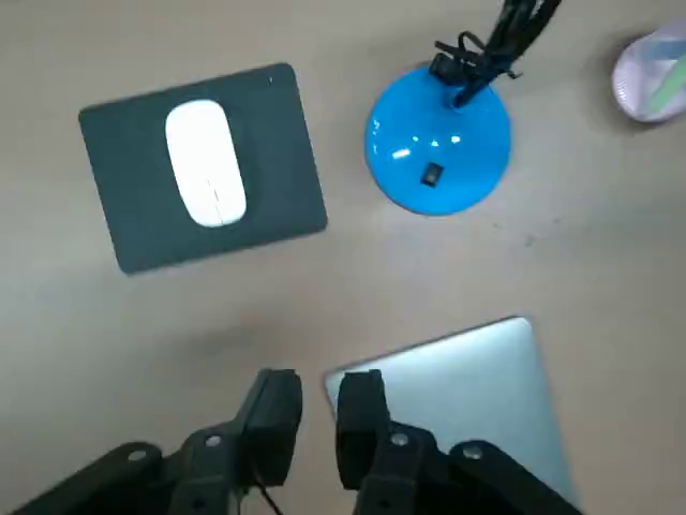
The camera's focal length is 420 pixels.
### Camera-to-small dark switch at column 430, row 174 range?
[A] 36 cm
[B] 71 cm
[A]

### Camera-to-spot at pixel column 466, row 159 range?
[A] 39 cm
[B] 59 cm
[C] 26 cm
[A]

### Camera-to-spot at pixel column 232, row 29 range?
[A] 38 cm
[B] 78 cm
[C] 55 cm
[A]

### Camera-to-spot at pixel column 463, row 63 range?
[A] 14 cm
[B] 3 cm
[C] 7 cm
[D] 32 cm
[D]

